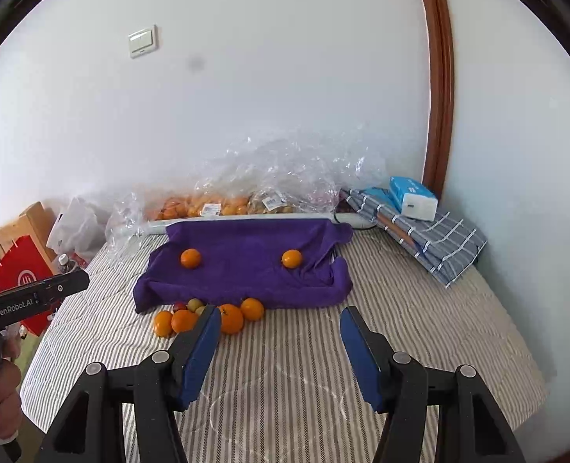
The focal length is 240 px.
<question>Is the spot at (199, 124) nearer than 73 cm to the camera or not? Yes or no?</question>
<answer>yes</answer>
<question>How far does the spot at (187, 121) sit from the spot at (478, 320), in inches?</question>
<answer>30.9 in</answer>
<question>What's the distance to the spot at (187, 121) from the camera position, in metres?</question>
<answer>0.566 m.</answer>
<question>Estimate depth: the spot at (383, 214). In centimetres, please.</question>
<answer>46.1 cm, roughly.</answer>
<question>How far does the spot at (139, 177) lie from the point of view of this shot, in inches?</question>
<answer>About 25.0 in.</answer>
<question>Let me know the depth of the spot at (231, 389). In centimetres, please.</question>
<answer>It's roughly 23.9 cm from the lens.</answer>
